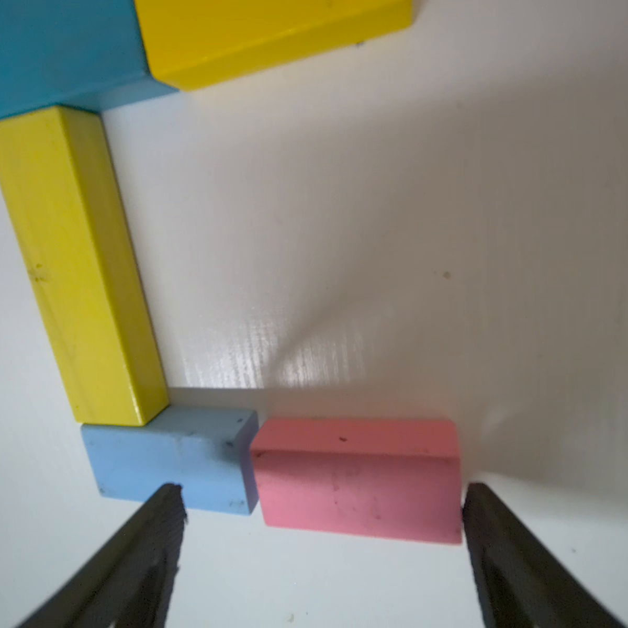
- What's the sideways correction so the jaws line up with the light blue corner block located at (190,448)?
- left by 0.041 m
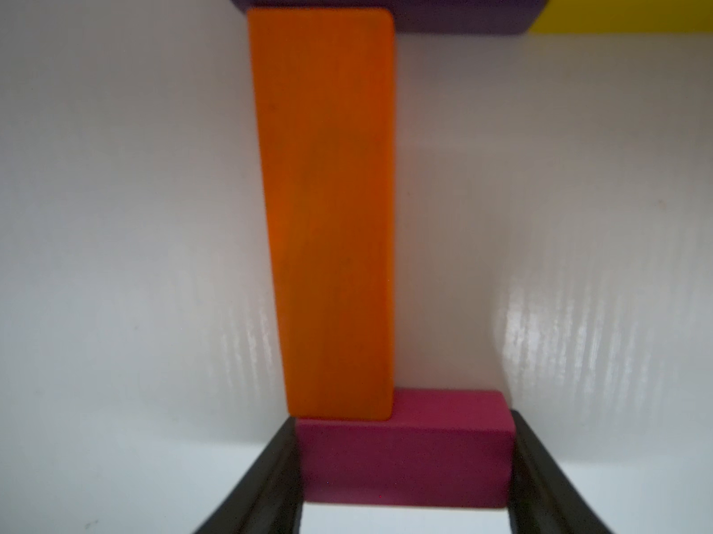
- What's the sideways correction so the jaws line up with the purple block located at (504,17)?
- right by 0.022 m
